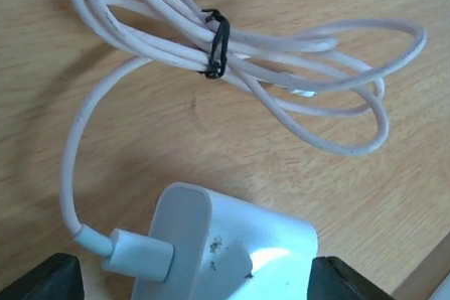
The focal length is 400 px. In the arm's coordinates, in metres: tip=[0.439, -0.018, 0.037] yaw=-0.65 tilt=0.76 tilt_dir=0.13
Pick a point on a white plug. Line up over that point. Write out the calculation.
White plug: at (231, 296)
Going straight down, the gripper lands at: (195, 276)
Error right in the picture ~ 0.009 m
Error up in the picture ~ -0.006 m
Picture right, in the arm's axes = (cos(yaw), sin(yaw)) = (cos(-0.65), sin(-0.65)) = (0.796, -0.605)
Picture up, in the arm's axes = (-sin(yaw), cos(yaw)) = (0.605, 0.796)
Move = error right * picture right + error up * picture up = 0.009 * (0.796, -0.605) + (-0.006) * (0.605, 0.796) = (0.004, -0.010) m
New position = tip + move = (0.439, -0.018) + (0.004, -0.010) = (0.443, -0.028) m
Distance to move = sqrt(0.004**2 + (-0.010)**2) = 0.011 m
Lined up before moving (within 0.02 m)? 0.011 < 0.02, so yes
